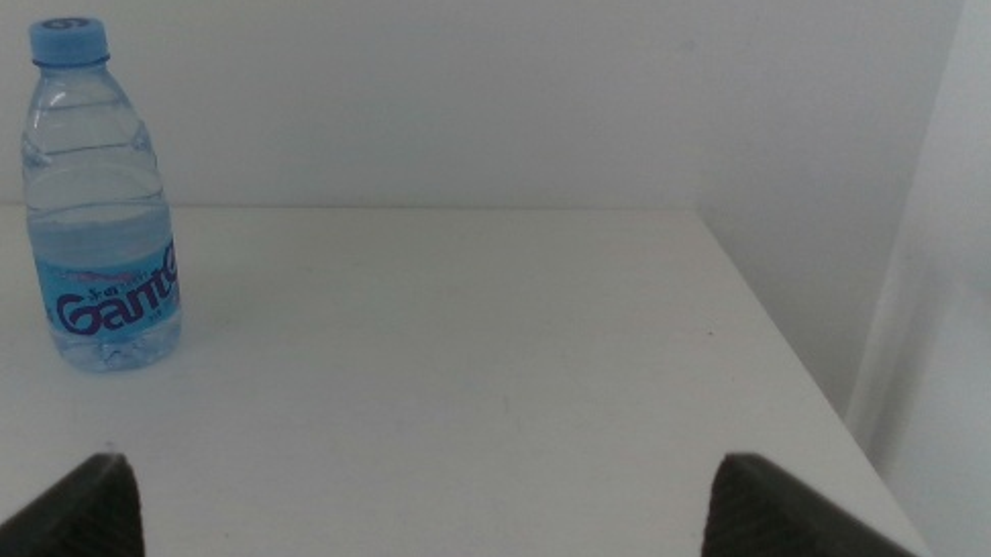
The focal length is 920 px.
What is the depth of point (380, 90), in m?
0.605
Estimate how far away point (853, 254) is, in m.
0.655
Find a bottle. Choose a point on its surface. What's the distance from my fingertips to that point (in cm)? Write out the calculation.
Where the fingertips would meet: at (418, 531), depth ≈ 11.9 cm
Bottle: at (92, 182), depth ≈ 41.8 cm
Forward = object depth - fingertip depth = 41.8 - 11.9 = 29.9 cm
Right of the fingertips ≈ -12.9 cm
Down from the fingertips ≈ -7.7 cm
Straight-line distance = sqrt(forward^2 + right^2 + down^2) = sqrt(29.9^2 + (-12.9)^2 + (-7.7)^2) = 33.5 cm
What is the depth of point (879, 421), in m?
0.665
